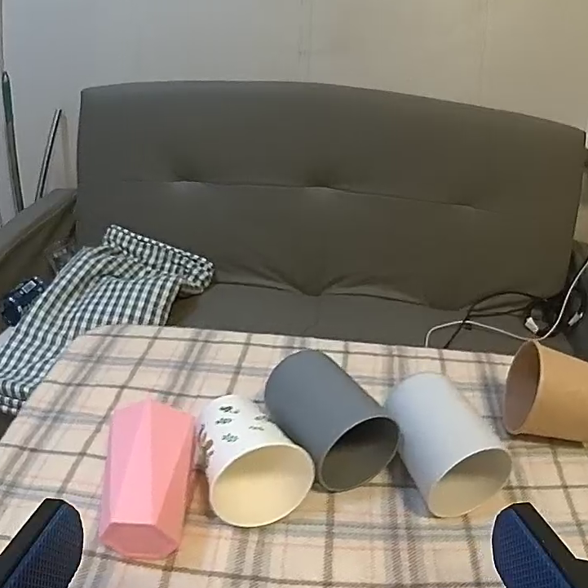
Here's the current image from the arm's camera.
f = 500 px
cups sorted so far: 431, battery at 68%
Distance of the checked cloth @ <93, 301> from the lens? Approximately 34.9 inches.
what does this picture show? a row of differently coloured cups tipped over on a plaid cloth in front of a grey sofa.
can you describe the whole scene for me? five cups are lying on their sides on a surface covered with a plaid cloth, in pink, patterned white, dark grey, light grey and tan. behind them is a grey sofa with some checkered fabric on the left and a tangle of cables on the right. two dark gripper fingers poke in at the bottom corners.
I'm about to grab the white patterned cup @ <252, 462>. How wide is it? Just about 2.6 inches.
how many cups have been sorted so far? 431 cups
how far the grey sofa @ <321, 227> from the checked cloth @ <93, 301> Around 19.4 inches, point to point.
